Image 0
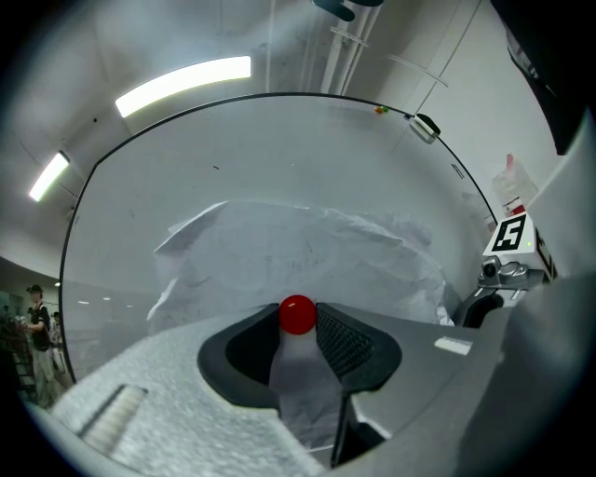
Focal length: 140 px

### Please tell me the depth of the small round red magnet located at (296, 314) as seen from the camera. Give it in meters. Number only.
0.099

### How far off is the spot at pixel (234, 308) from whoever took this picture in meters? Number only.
0.099

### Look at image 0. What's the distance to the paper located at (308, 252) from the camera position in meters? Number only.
0.122

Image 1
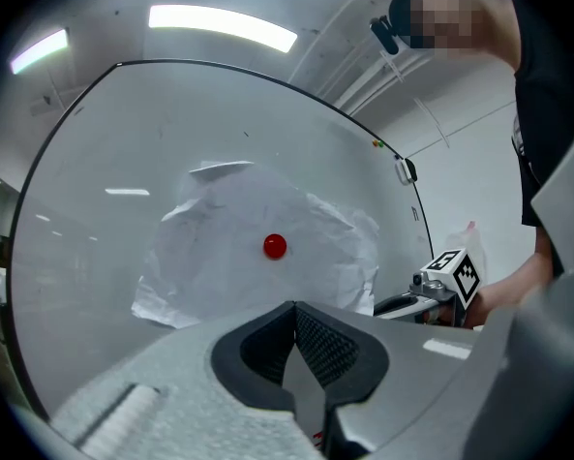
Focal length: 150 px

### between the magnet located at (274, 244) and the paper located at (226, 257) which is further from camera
magnet

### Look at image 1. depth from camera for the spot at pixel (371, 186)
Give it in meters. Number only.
0.336

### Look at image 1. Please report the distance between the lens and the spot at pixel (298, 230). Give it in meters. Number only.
0.202

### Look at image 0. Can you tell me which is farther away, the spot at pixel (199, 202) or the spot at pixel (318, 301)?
spot at pixel (199, 202)

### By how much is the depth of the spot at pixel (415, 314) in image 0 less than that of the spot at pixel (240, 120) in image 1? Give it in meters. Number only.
0.115

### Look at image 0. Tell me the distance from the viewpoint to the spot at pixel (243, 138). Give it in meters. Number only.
0.182

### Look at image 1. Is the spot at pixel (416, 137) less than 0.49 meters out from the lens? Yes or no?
no

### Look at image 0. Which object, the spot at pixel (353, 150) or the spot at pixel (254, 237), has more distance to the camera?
spot at pixel (353, 150)

